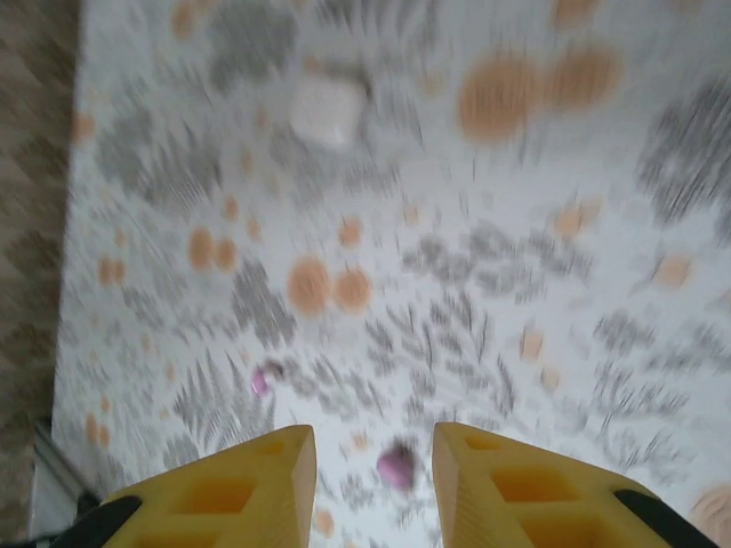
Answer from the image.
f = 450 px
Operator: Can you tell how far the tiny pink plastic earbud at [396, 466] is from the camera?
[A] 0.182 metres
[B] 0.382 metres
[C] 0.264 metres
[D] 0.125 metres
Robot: [C] 0.264 metres
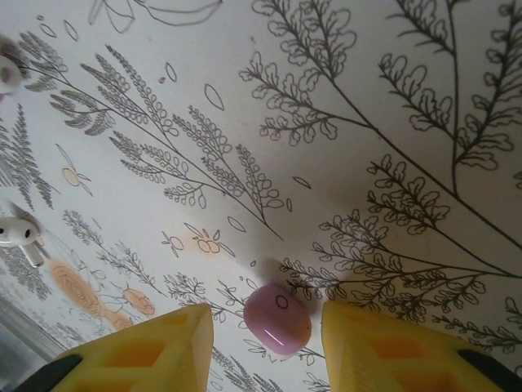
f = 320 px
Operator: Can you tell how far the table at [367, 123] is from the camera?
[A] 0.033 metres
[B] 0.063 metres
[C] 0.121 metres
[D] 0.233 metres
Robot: [B] 0.063 metres
